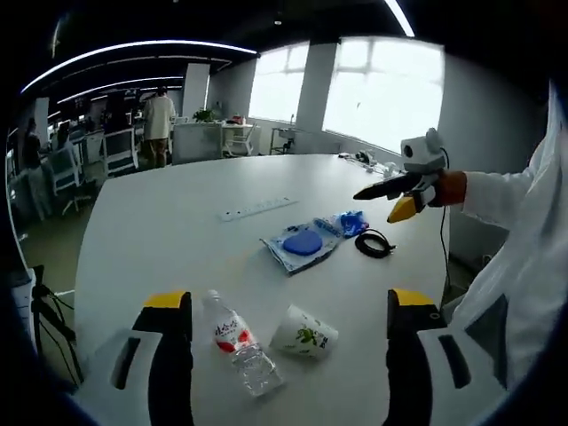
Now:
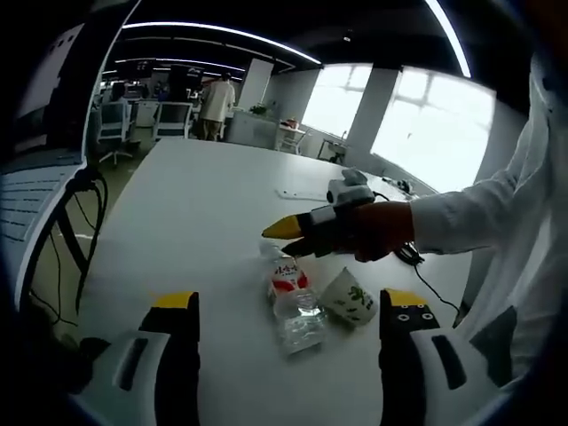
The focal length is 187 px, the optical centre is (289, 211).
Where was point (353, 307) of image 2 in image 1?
[305, 349]
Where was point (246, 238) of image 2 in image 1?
[191, 287]
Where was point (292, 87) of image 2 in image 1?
[233, 82]
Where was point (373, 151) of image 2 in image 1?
[324, 128]
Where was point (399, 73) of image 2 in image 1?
[338, 45]
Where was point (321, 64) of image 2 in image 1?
[257, 53]
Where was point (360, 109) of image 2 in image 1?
[304, 89]
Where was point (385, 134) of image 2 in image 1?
[334, 108]
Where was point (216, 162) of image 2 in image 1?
[156, 197]
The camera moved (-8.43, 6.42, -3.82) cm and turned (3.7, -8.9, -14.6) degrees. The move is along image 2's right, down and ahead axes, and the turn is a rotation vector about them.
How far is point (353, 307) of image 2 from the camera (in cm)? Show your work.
In image 1: (305, 349)
Lens distortion: too large to triangulate
Depth ≈ 22.0 cm
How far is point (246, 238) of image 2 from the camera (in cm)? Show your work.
In image 1: (191, 287)
Lens distortion: too large to triangulate
Depth ≈ 34.9 cm
